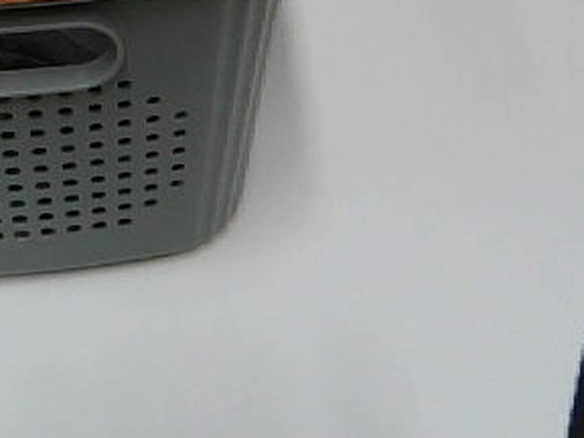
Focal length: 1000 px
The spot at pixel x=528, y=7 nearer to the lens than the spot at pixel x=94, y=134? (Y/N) N
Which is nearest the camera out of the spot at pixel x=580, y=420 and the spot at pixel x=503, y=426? spot at pixel x=580, y=420
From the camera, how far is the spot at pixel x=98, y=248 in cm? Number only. 40.9
